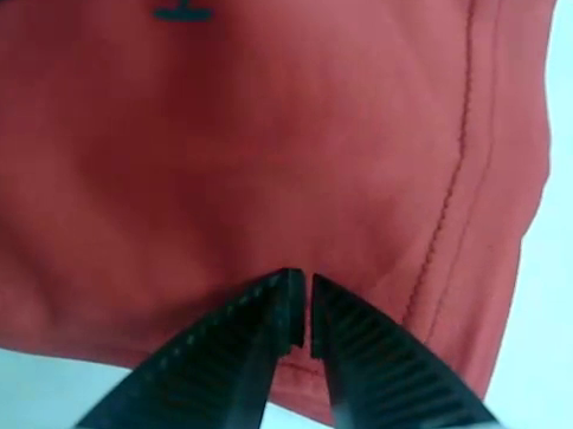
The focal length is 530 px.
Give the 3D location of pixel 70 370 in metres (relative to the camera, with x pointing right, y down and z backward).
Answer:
(-0.059, 0.043, -0.153)

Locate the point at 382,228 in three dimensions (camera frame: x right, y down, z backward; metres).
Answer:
(0.024, 0.004, -0.134)

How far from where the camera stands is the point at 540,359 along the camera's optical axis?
0.489ft

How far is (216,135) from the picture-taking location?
12.8 cm

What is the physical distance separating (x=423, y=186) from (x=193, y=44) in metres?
0.065

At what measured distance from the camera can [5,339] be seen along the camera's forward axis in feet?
0.452

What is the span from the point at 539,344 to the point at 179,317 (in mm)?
101

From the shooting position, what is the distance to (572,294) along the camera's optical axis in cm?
14.7

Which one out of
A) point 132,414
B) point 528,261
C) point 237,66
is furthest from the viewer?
point 528,261

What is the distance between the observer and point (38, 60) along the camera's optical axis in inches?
5.06

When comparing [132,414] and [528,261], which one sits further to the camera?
[528,261]

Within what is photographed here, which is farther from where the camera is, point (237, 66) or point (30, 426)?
point (30, 426)

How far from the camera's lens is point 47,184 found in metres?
0.130

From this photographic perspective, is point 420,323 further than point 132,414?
Yes

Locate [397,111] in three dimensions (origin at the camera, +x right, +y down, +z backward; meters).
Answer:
(0.027, -0.025, -0.129)

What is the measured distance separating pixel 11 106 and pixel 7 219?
1.02 inches

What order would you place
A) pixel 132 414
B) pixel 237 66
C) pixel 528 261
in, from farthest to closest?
pixel 528 261, pixel 237 66, pixel 132 414

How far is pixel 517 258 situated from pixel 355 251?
4.8 centimetres

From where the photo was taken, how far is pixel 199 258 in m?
0.134

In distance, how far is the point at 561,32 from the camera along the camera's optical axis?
0.467ft

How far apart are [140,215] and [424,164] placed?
7.1 centimetres

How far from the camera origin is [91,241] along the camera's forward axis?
13.2cm

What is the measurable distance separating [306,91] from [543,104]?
67 mm
